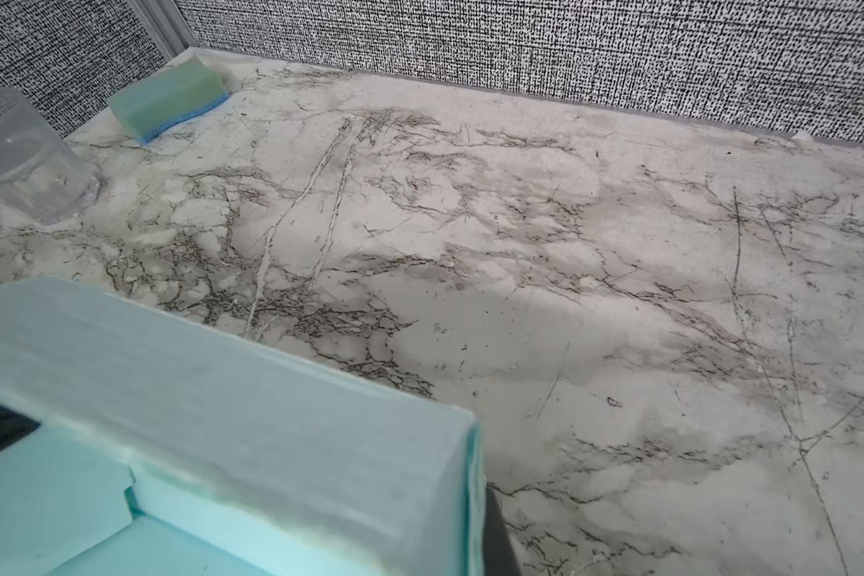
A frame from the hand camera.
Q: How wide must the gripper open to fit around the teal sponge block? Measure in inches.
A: The estimated width of the teal sponge block is 2.3 in.
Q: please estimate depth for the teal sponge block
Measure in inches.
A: The range from the camera to the teal sponge block is 17.2 in.
